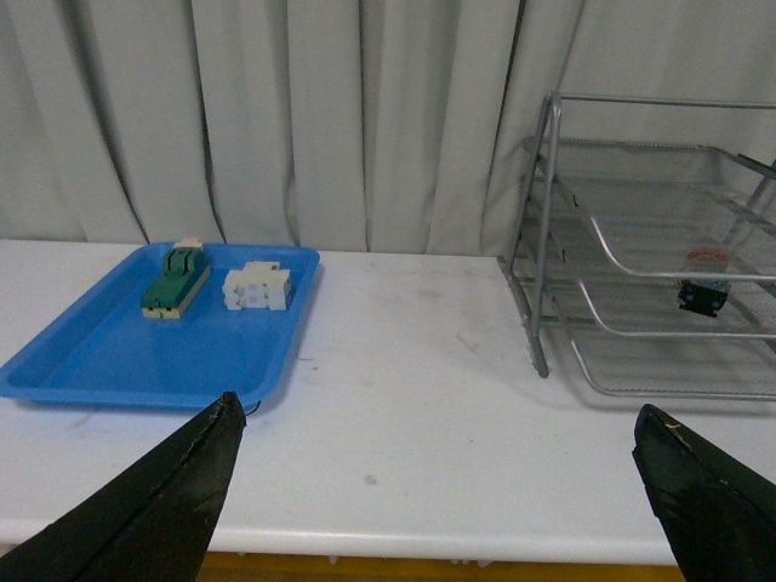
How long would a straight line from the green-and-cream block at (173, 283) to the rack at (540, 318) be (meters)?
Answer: Looks like 0.444 m.
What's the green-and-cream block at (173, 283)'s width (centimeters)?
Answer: Approximately 5.2 cm.
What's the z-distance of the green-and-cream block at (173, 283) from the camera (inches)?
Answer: Estimated at 23.5 in.
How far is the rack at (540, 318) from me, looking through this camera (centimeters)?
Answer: Around 55.4 cm.
